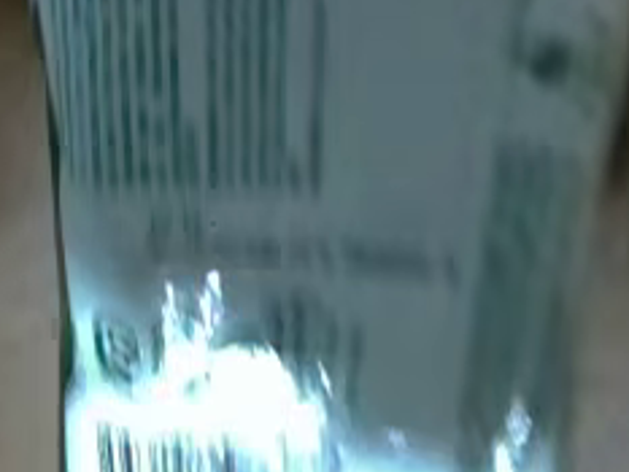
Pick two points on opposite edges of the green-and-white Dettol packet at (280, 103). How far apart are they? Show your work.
True size ≈ 4.9 cm
Endpoints: (46, 75), (609, 143)
Apparent size = sqrt((609 - 46)^2 + (143 - 75)^2) = 567 px
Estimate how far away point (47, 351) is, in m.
0.121
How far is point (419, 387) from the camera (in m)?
0.083
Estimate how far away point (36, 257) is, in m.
0.116
